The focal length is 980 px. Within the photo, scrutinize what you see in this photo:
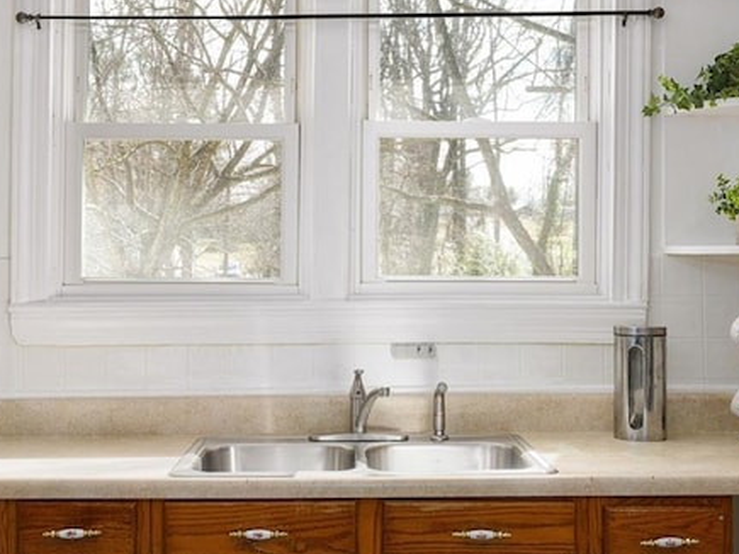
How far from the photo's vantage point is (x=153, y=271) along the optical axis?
2882mm

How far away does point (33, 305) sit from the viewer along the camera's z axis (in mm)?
2745

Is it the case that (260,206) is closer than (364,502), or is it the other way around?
(364,502)

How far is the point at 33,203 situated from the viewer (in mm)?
2770

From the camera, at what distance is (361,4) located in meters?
2.86

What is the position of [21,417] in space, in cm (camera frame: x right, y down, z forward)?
(-98, 40, 274)

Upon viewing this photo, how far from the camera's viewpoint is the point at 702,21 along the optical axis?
9.36ft

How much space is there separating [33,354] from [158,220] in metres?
0.53

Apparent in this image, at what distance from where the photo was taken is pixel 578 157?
292cm

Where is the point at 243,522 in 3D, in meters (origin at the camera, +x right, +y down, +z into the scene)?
(-0.28, 0.55, 2.19)

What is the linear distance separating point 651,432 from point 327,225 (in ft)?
3.46

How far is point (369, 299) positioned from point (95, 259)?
0.81 m

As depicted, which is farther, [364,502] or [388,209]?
[388,209]

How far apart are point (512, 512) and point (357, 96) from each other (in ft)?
4.21

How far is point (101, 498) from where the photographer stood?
2169 millimetres

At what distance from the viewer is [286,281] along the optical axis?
2.88 meters

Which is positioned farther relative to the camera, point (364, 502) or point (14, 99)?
point (14, 99)

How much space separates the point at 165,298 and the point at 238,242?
269mm

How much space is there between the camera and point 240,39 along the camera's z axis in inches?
114

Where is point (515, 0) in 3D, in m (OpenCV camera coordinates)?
(0.43, -0.82, 2.93)

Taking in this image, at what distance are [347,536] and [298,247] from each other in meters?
0.95
